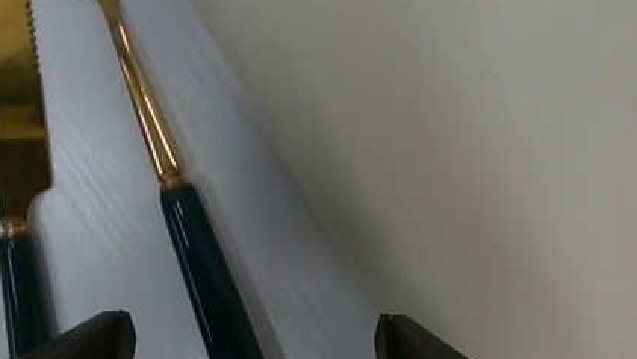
Question: Relative to the gripper, how far over to the left or right is the knife at [12, 90]?
Answer: left by 6.8 cm

Question: How far in front of the end effector tip, along its axis, is the knife at [12, 90]?
Answer: 5.9 cm

